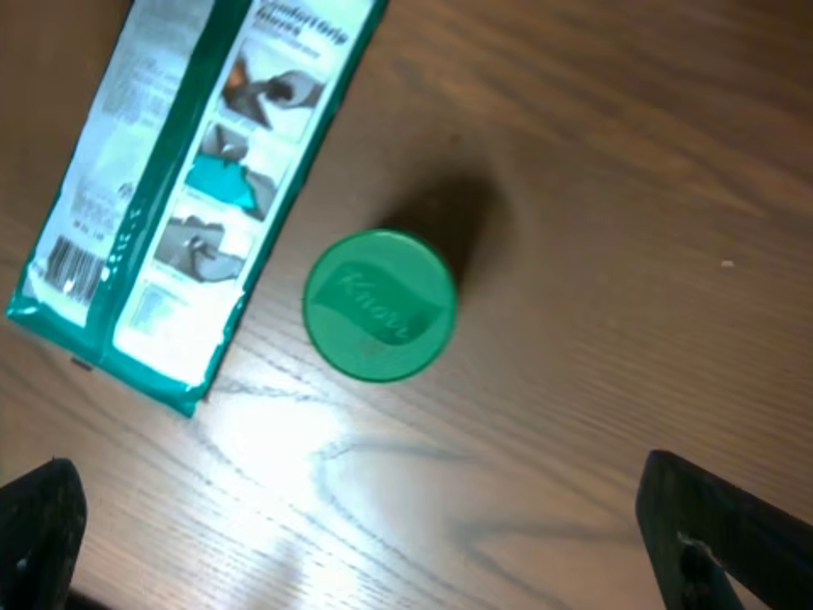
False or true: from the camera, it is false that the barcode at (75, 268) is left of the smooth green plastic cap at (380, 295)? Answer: false
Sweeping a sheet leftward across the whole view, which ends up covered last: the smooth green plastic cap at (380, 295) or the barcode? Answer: the barcode
